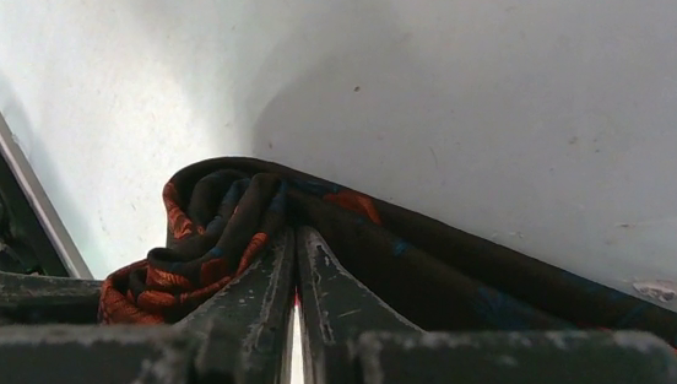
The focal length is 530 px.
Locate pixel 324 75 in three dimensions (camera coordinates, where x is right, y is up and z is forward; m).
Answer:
(-0.004, 0.030, 0.133)

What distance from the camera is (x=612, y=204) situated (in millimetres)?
102

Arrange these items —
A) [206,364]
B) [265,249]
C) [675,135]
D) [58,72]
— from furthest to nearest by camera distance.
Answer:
1. [58,72]
2. [265,249]
3. [675,135]
4. [206,364]

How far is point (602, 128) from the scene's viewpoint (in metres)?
0.098

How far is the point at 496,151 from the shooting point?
0.368 ft

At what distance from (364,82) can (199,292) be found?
0.201 feet

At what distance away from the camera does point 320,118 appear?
13.9 centimetres

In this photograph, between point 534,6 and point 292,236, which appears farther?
point 292,236

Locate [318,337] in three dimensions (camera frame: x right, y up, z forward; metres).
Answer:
(-0.003, -0.020, 0.074)

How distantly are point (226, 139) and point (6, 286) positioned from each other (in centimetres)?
8.2

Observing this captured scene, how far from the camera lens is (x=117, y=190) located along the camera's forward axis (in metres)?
0.226

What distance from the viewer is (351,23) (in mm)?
123

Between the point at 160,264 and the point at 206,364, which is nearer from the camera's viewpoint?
the point at 206,364

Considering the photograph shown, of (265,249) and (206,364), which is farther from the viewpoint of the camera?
(265,249)

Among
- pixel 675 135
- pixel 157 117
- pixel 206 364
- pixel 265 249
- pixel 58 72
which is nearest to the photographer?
pixel 206 364

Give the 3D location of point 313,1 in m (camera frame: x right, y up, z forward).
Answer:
(-0.006, 0.046, 0.127)

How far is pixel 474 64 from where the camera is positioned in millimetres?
108

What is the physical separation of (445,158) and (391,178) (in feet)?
0.052

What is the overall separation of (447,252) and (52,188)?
0.236m

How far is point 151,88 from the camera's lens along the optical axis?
18.3 cm

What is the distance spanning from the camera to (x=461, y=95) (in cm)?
11.2

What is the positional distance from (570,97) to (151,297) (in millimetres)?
88

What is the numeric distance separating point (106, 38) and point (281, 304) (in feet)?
0.486
